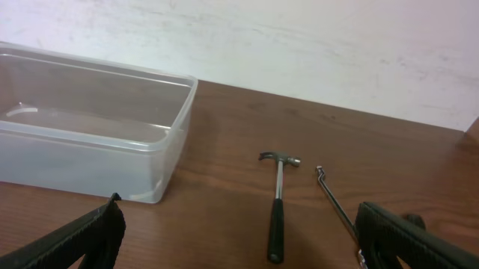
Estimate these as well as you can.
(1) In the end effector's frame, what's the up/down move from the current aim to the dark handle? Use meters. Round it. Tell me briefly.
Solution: Should be 0.15 m down.
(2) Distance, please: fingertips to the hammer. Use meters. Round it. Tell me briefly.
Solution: Distance is 0.31 m.
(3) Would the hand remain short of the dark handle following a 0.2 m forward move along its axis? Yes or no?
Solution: no
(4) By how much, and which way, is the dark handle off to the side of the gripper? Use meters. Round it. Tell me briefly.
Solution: Roughly 0.05 m to the right for the dark handle.
